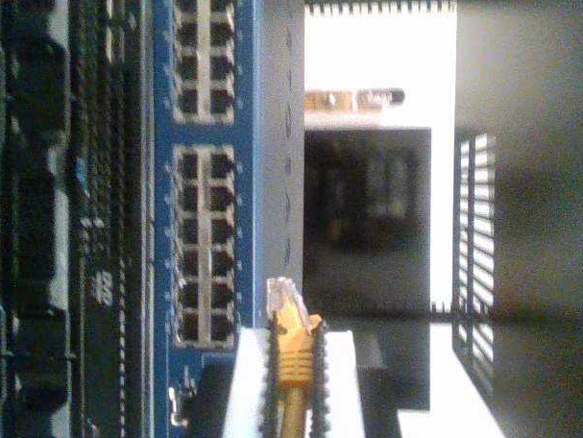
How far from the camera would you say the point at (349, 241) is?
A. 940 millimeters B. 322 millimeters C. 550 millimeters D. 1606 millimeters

A.

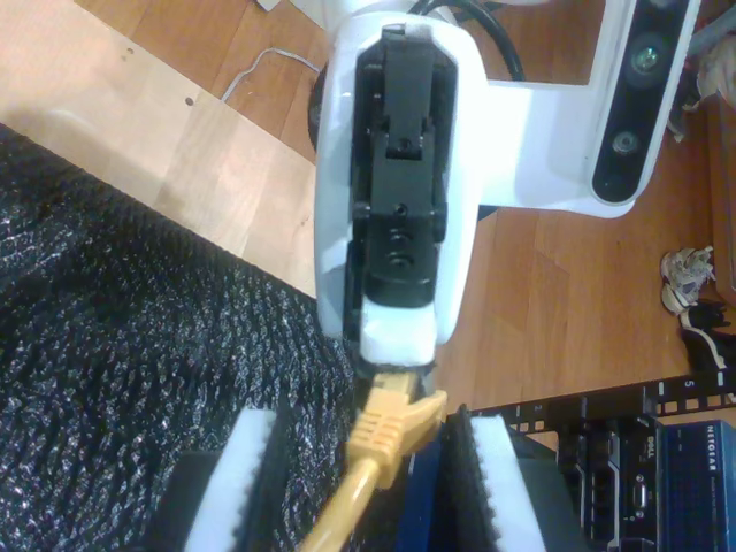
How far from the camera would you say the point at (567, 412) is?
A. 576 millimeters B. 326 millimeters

A.

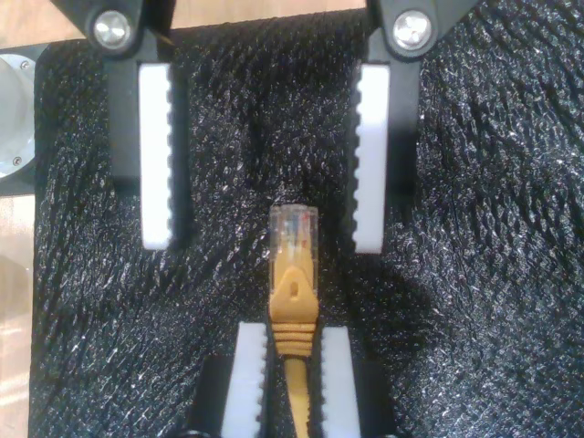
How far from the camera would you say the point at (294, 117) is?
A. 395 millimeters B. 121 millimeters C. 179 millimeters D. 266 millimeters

A.

